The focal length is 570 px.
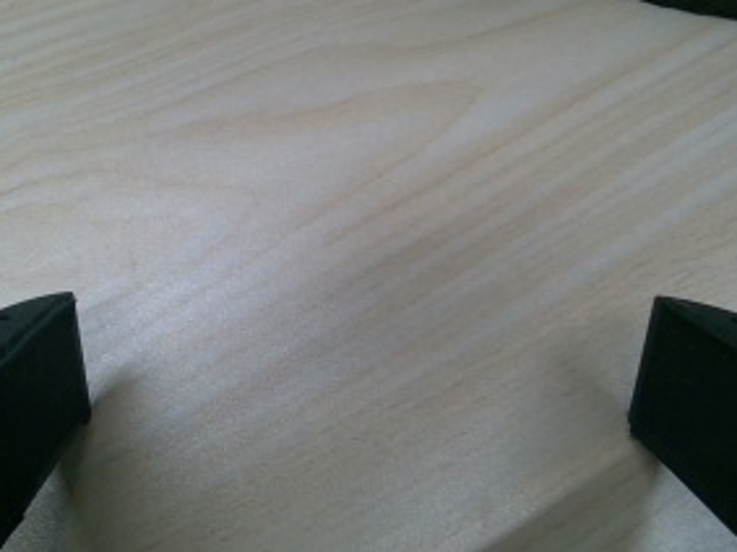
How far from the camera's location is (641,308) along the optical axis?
112 mm

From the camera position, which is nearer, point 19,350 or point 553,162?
point 19,350

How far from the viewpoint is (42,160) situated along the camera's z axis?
4.49 inches

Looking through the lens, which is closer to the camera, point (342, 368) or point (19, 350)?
point (19, 350)

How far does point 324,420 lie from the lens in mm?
96

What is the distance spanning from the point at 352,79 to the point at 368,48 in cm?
1.1

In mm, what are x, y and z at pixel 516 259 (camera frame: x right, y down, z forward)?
(29, -3, 114)

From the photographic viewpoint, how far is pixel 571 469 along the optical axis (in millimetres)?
97

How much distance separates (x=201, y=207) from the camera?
11.3 cm

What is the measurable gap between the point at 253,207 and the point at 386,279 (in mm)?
31

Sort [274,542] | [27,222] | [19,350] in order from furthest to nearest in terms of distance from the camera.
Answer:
[27,222] → [274,542] → [19,350]

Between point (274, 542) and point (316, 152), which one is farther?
point (316, 152)

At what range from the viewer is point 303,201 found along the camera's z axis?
0.379ft

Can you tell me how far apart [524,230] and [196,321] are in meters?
0.067

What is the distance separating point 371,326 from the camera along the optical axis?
0.344ft

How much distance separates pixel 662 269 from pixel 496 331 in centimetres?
3.7

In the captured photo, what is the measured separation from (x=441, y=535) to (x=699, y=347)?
4.6 centimetres

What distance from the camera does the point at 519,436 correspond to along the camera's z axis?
98 millimetres

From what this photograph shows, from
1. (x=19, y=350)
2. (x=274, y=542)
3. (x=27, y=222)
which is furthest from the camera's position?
(x=27, y=222)

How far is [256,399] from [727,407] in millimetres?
68

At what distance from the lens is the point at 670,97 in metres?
0.138

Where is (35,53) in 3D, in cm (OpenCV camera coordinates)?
(-7.9, -5.3, 12.8)

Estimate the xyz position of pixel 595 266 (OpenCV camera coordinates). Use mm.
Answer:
(44, -2, 115)
